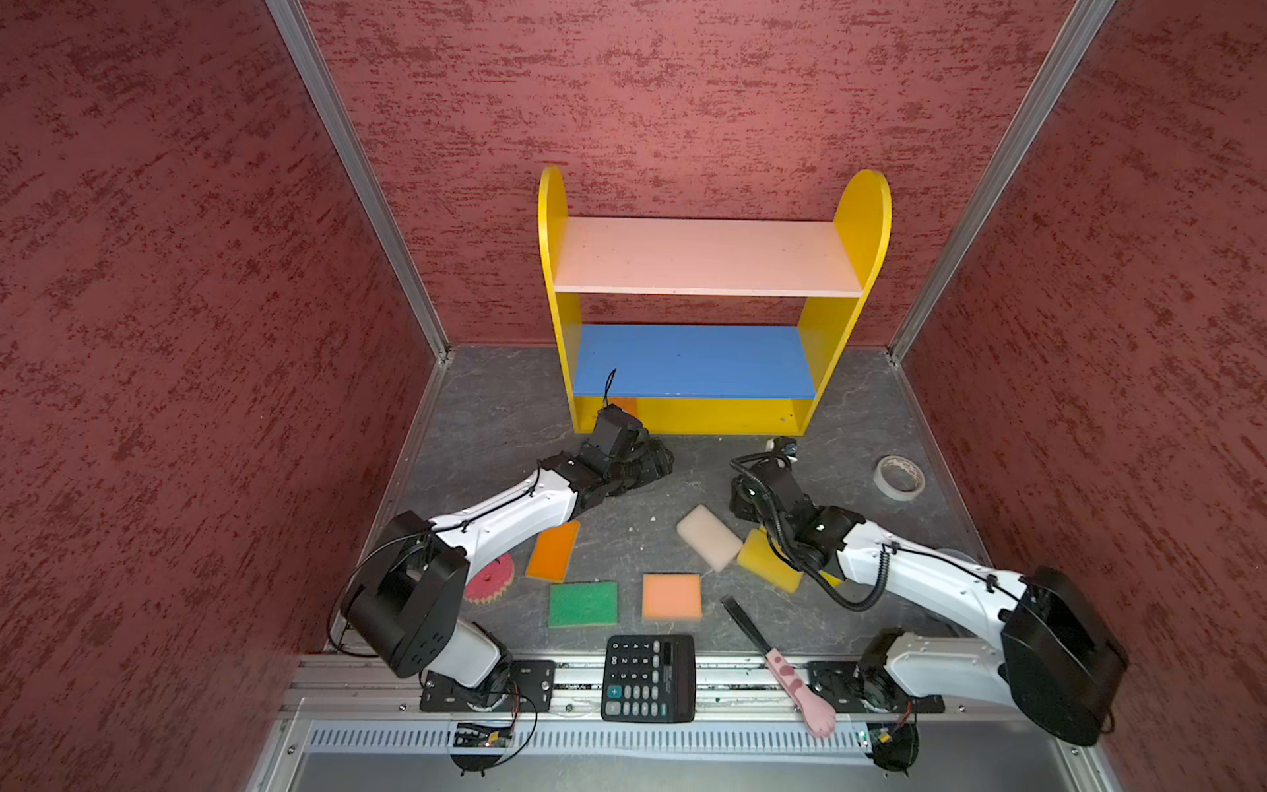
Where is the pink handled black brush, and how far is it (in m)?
(821, 719), 0.700 m
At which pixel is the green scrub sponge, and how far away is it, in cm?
(571, 603), 82.3 cm
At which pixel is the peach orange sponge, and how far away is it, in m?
(663, 596), 0.820 m
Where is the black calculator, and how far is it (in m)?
(649, 678), 0.743 m
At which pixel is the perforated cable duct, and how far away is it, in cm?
(324, 740), 70.8 cm
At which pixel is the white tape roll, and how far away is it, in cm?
(896, 478), 100.1 cm
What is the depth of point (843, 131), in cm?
85.8
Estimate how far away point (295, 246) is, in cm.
76.4
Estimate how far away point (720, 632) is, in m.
0.81
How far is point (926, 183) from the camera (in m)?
0.94
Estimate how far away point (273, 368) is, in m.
0.71
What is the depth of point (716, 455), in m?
1.04
